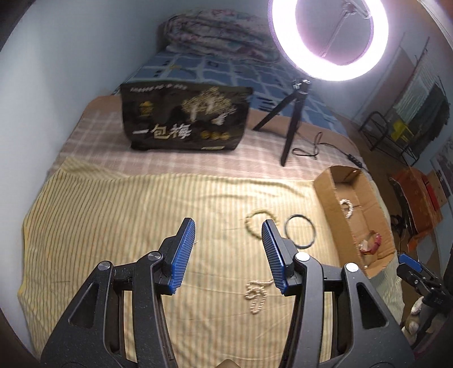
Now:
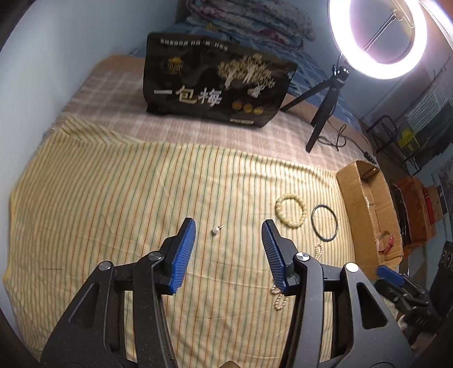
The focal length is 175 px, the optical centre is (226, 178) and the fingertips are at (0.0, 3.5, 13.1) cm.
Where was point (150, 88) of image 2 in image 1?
[130, 129]
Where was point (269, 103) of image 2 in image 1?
[234, 128]
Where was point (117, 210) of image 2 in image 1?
[111, 232]
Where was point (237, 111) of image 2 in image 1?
[206, 140]
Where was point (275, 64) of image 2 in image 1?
[231, 92]
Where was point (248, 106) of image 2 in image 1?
[215, 133]
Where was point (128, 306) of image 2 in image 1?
[127, 307]
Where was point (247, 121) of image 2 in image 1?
[218, 147]
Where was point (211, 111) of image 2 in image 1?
[185, 143]
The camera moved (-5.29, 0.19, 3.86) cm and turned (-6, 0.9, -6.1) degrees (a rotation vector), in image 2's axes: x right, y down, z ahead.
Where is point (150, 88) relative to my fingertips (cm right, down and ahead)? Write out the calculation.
In image 1: (130, 129)
Lens distortion: too large to triangulate
Estimated depth ≈ 22.6 cm
Right of the camera ≈ -11.9 cm
Down from the camera ≈ -14.0 cm
Offset = (right, down, depth) - fingertips = (-11.9, -14.0, 22.6) - (0.0, 3.5, 13.1) = (-11.9, -17.5, 9.5) cm
Between the fingers? no
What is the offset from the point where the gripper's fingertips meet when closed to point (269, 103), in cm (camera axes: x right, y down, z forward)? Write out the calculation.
In image 1: (234, 128)
Lens distortion: too large to triangulate
Estimated depth ≈ 28.0 cm
Right of the camera ≈ 7.5 cm
Down from the camera ≈ -13.2 cm
Offset = (right, down, depth) - fingertips = (7.5, -13.2, 28.0) - (0.0, 3.5, 13.1) = (7.5, -16.7, 14.9) cm
Between the fingers? no
